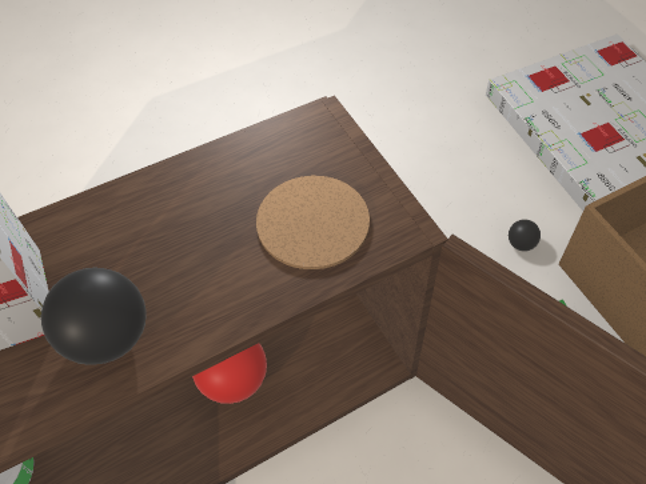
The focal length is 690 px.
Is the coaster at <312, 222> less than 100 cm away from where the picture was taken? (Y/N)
Y
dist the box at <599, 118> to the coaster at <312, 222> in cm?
56.7 cm
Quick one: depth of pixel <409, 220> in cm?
55.5 cm
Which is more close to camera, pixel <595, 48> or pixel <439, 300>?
pixel <439, 300>
